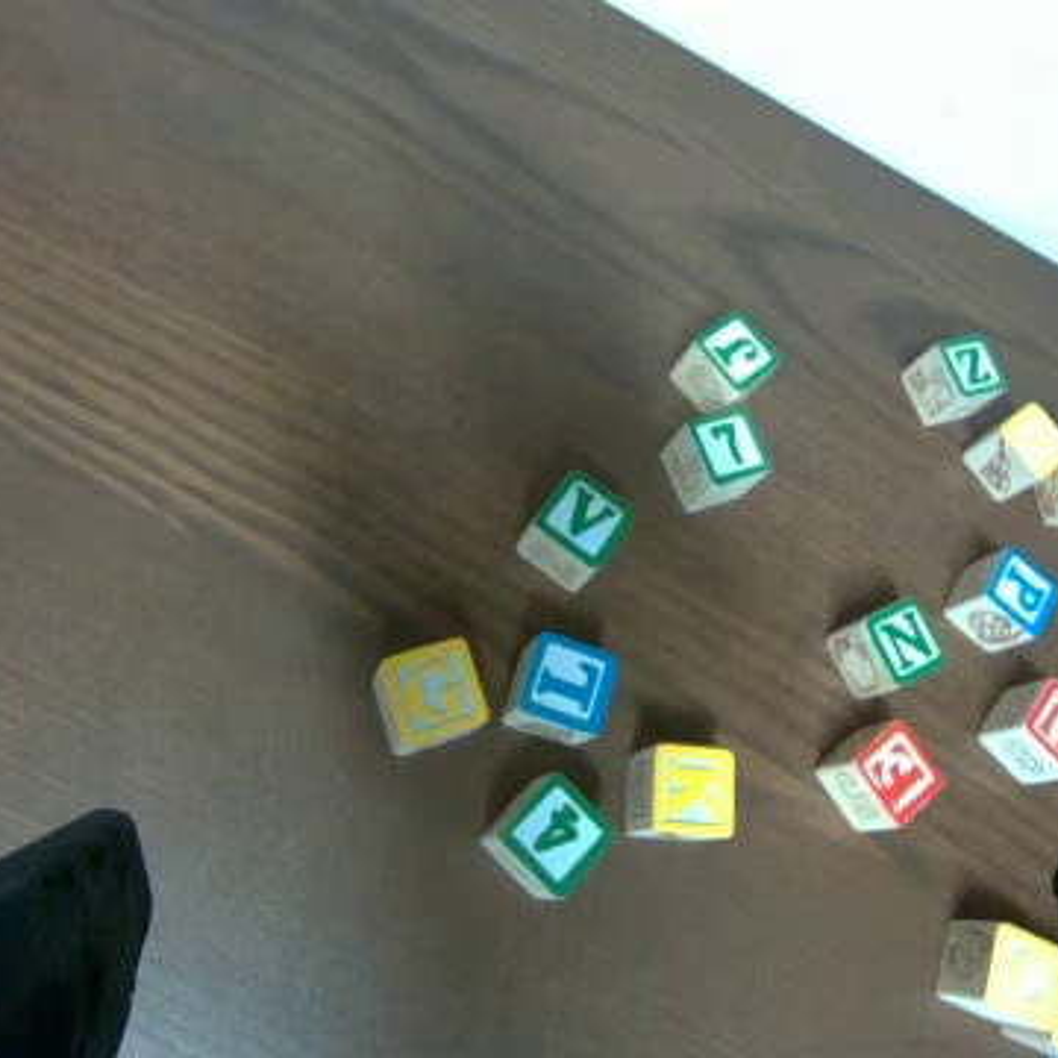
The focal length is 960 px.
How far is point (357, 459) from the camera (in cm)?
37.1
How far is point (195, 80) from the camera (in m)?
0.407
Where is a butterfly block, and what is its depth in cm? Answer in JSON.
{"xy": [877, 777], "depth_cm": 35.7}
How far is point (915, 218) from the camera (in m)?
0.510
